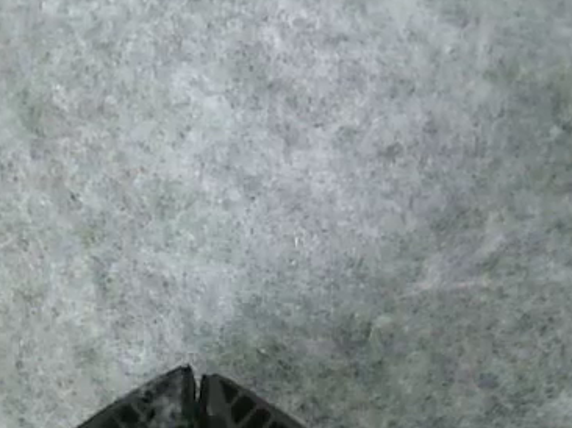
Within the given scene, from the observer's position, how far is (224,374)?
0.480ft

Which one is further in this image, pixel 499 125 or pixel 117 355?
pixel 499 125

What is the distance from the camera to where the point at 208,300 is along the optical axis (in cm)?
14.9

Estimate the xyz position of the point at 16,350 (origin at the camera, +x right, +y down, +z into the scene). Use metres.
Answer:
(-0.055, 0.028, 0.140)

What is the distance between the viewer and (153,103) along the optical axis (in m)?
0.15

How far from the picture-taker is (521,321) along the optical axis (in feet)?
0.52

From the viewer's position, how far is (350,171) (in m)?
0.16

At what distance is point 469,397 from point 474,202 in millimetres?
43

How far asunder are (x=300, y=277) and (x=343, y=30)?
5.7cm

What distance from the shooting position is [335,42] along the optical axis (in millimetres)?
163

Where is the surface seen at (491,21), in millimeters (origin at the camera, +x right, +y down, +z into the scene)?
(47, -44, 169)

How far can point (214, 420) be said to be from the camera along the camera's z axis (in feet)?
0.37

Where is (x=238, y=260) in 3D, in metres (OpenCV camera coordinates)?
(-0.010, 0.010, 0.151)

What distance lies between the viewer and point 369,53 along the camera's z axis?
0.16m

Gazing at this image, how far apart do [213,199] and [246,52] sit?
1.33 inches

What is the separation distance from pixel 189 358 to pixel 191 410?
3.0 cm

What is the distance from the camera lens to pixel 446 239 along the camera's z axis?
0.521 ft

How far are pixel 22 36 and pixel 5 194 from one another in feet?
0.11

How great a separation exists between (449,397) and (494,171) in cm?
5.2
